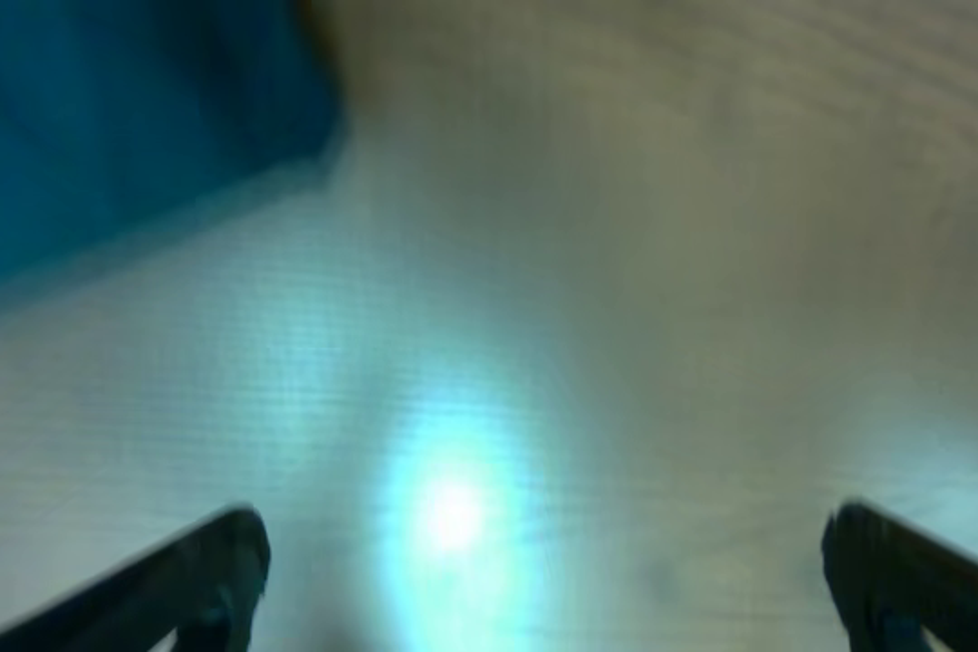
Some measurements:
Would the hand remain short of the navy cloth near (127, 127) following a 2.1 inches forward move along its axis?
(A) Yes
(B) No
A
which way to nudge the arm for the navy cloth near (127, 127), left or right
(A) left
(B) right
A
